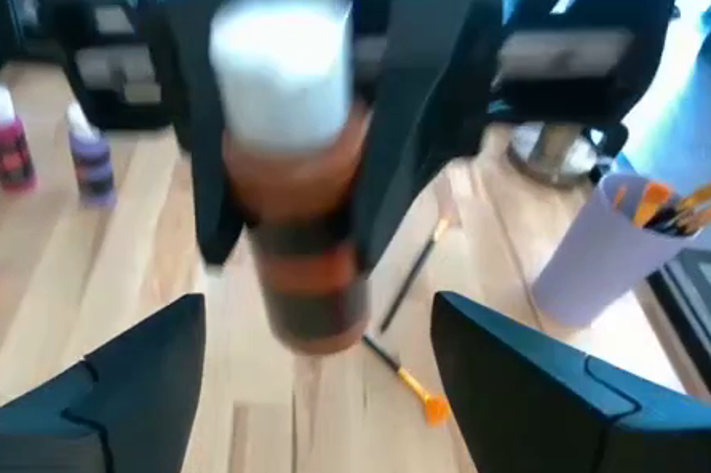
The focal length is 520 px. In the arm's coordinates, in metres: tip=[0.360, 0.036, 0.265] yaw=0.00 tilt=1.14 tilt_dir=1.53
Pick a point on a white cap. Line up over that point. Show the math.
White cap: pixel (278, 29)
Spot straight below the gripper: below the picture
Error right in the picture ≈ -0.015 m
Error up in the picture ≈ 0.035 m
Picture right, in the arm's axes = (cos(yaw), sin(yaw)) = (cos(0.00), sin(0.00)) = (1.000, 0.000)
Picture up, in the arm's axes = (-sin(yaw), cos(yaw)) = (0.000, 1.000)
Move = error right * picture right + error up * picture up = -0.015 * (1.000, 0.000) + 0.035 * (0.000, 1.000) = (-0.015, 0.035) m
New position = tip + move = (0.360, 0.036) + (-0.015, 0.035) = (0.345, 0.071) m
Distance to move = sqrt((-0.015)^2 + 0.035^2) = 0.038 m
Lined up before the move (within 0.02 m)? 0.038 >= 0.02, so no
